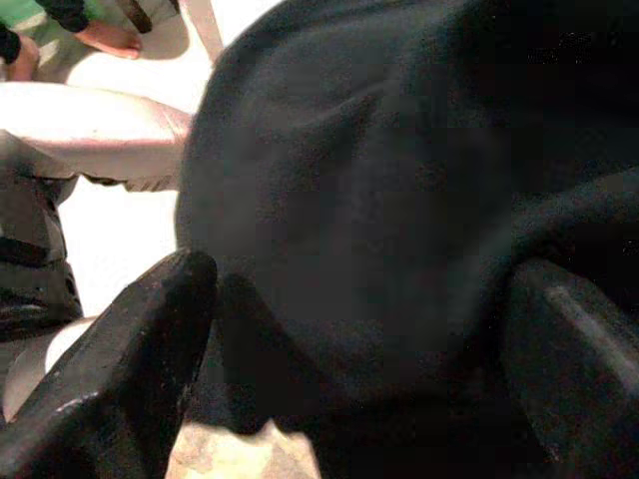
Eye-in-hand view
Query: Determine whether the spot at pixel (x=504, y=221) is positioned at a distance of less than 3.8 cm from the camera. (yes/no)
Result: No
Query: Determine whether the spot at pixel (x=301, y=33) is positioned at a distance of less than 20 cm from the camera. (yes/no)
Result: Yes
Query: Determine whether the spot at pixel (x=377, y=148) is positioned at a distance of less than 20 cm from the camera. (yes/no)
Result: Yes
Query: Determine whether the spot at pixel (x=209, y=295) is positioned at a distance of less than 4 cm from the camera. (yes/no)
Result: No
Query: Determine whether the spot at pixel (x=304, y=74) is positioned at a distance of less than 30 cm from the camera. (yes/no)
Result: Yes
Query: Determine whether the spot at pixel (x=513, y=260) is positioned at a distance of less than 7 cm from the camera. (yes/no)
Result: No
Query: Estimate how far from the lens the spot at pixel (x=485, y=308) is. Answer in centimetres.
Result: 8.7
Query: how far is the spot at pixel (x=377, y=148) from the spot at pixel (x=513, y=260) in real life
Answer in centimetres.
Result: 3.9
